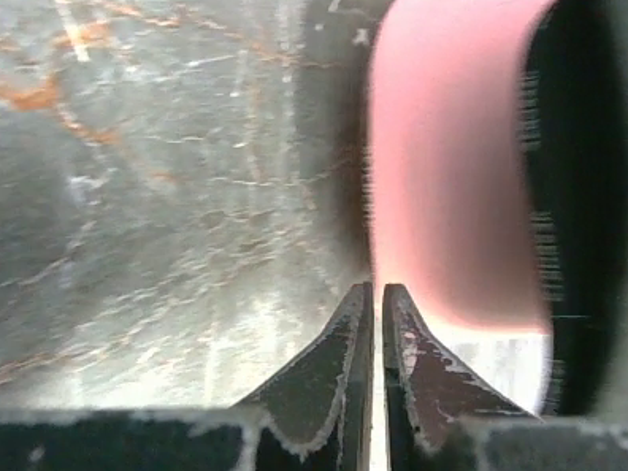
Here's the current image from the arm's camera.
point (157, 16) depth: 0.136 metres.
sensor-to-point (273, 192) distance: 0.184 metres.
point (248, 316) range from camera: 0.181 metres.
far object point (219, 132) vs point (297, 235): Point (297, 235).
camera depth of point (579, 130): 0.159 metres.
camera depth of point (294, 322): 0.205 metres.
